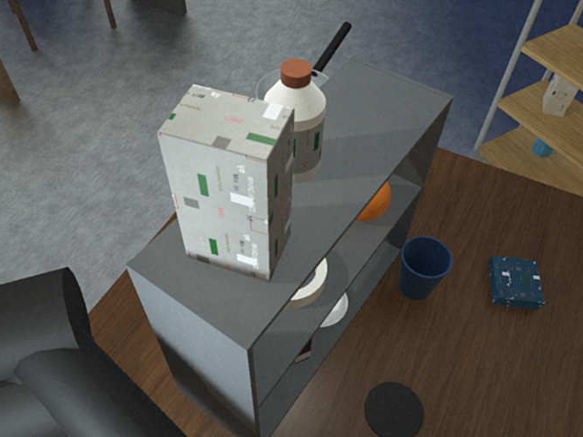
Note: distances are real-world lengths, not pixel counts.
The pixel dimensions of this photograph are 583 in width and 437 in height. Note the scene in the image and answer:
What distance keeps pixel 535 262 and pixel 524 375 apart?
0.669 feet

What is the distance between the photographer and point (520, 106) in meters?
1.787

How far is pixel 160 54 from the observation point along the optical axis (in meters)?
2.345

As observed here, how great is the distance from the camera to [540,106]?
1.789 m

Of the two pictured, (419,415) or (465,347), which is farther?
(465,347)

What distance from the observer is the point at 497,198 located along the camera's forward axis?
1.026 m

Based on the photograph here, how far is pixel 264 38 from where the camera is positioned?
2.437 m

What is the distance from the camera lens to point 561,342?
0.836m

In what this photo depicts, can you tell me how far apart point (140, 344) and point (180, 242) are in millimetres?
372

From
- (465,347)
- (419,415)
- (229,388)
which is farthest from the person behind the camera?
(465,347)

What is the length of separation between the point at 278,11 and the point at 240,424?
2.333 meters

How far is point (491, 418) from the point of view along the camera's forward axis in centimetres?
75.8

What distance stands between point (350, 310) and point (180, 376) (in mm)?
302

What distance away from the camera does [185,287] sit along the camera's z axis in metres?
0.484

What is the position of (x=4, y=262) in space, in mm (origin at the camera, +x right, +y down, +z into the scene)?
(-922, 141, 1625)

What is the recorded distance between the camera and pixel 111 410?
527mm

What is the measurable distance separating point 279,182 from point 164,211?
1422 millimetres

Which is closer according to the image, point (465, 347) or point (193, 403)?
point (193, 403)

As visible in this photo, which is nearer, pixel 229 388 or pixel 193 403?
pixel 229 388

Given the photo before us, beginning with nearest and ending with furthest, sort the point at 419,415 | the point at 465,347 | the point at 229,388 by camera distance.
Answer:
the point at 229,388
the point at 419,415
the point at 465,347

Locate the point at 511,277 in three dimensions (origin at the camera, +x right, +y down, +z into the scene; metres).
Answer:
(0.374, 0.100, 0.880)

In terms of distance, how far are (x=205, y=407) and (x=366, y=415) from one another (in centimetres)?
23.5

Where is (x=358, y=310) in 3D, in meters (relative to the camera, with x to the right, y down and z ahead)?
(0.112, 0.154, 0.858)
